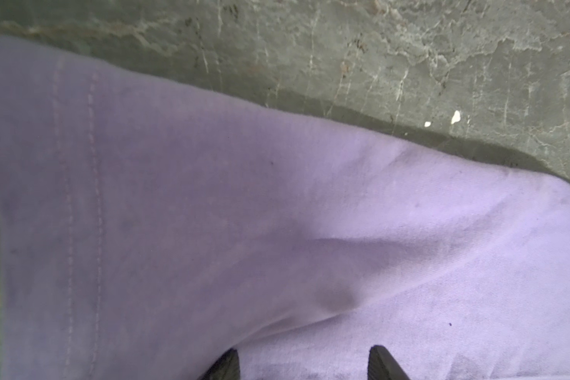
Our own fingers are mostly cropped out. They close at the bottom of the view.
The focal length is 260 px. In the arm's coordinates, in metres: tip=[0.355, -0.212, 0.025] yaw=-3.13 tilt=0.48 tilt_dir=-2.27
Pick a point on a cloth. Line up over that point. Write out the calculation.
Cloth: pixel (208, 223)
Spot straight below the gripper: (292, 349)
Error right in the picture ~ -0.030 m
Error up in the picture ~ 0.050 m
Picture right, in the arm's axes = (cos(yaw), sin(yaw)) = (cos(-3.13), sin(-3.13)) = (-1.000, -0.012)
Picture up, in the arm's axes = (-sin(yaw), cos(yaw)) = (0.012, -1.000)
Move = error right * picture right + error up * picture up = -0.030 * (-1.000, -0.012) + 0.050 * (0.012, -1.000) = (0.031, -0.050) m
Goal = tip + move = (0.355, -0.212) + (0.031, -0.050) = (0.386, -0.262) m
Length of the move = sqrt(0.031**2 + (-0.050)**2) = 0.059 m
Lined up before the move (within 0.02 m)? 0.059 >= 0.02, so no
